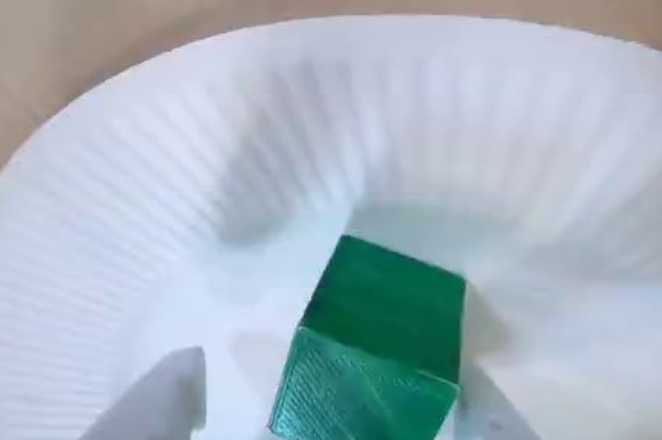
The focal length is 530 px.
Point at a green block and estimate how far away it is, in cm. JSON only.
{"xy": [369, 386], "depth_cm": 7.8}
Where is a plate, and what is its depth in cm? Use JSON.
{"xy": [629, 202], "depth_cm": 7.5}
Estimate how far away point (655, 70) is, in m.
0.065
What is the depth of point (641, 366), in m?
0.088
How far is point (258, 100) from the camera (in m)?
0.080
